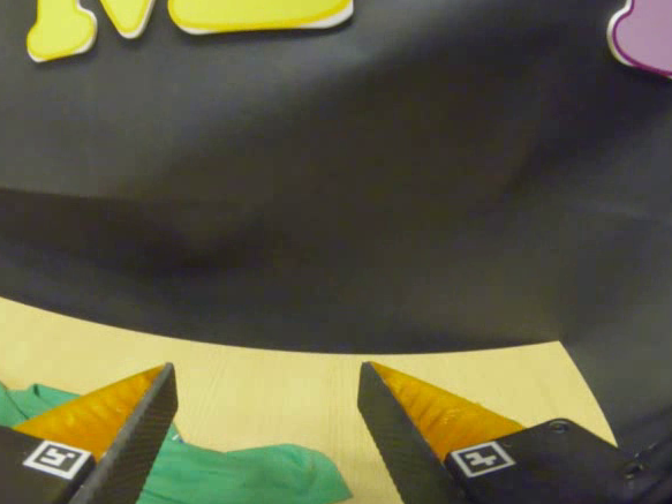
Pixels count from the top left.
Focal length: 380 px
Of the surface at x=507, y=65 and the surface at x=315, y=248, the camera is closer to the surface at x=507, y=65.
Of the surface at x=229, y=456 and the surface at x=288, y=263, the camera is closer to the surface at x=229, y=456.
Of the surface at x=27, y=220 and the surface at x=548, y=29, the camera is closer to the surface at x=548, y=29.
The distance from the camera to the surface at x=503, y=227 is 32.4 centimetres.
